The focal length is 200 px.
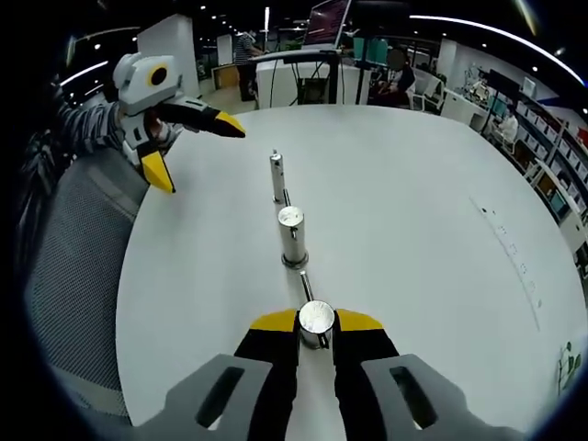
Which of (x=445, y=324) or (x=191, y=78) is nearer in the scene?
(x=445, y=324)

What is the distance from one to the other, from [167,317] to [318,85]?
2426 mm

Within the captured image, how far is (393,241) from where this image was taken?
0.666ft

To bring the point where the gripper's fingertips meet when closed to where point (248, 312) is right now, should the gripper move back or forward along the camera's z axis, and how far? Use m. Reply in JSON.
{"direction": "forward", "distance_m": 0.029}

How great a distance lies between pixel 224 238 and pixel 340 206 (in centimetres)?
14.1

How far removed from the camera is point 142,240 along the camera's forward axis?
19.8 centimetres

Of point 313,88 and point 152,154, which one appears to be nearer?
point 152,154

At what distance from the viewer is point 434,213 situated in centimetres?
23.2

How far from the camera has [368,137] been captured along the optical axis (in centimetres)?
36.3

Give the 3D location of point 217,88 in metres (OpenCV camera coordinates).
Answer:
(-2.302, -3.542, 3.759)

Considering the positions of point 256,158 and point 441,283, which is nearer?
point 441,283

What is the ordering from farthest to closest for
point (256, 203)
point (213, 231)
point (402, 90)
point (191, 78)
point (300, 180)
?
point (191, 78), point (402, 90), point (300, 180), point (256, 203), point (213, 231)

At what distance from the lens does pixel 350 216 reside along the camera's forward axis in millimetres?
225

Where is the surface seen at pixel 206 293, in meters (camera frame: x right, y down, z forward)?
(-0.096, 0.067, 0.163)

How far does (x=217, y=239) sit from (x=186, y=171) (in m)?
0.178

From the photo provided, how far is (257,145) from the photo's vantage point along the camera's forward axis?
1.086 ft

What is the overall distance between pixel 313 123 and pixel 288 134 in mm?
80

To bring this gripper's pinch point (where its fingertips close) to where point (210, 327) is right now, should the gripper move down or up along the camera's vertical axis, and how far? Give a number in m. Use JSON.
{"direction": "down", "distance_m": 0.030}

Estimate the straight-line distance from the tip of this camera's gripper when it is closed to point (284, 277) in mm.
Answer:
58

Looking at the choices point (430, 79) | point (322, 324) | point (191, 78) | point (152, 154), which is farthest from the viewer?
point (191, 78)

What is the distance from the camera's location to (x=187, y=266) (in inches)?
7.06

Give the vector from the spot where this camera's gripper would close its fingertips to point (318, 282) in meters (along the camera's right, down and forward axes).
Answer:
(0.008, -0.009, 0.049)

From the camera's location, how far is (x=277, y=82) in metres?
1.469

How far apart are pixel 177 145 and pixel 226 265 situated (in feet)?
1.210

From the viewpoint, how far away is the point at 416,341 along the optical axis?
0.438 feet

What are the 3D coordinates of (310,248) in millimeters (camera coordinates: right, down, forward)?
(4, 24, 198)

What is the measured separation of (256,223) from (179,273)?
0.106 meters
